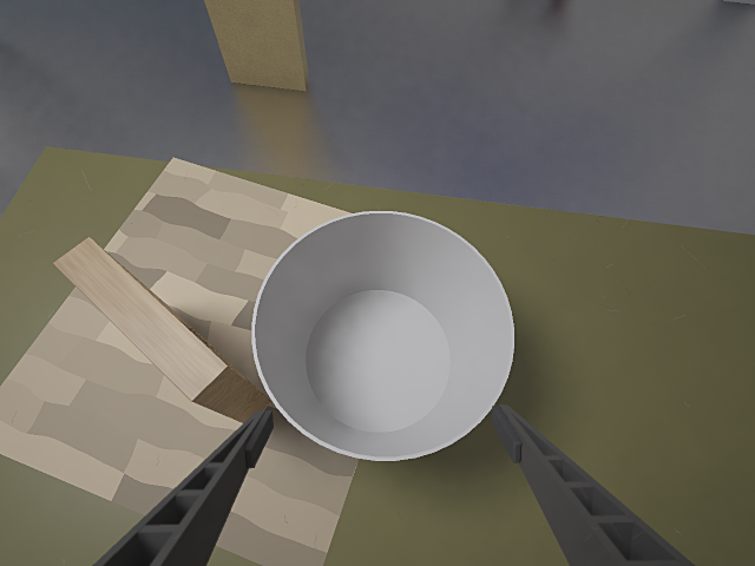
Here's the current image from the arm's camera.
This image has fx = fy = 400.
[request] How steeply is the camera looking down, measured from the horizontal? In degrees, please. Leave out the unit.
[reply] 65
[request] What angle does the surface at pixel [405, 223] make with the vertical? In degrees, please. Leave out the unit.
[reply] 10
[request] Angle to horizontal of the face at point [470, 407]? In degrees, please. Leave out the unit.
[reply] 78
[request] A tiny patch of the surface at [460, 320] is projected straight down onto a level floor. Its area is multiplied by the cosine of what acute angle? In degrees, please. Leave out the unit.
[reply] 76
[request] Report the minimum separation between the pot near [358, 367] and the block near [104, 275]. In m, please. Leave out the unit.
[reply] 0.012
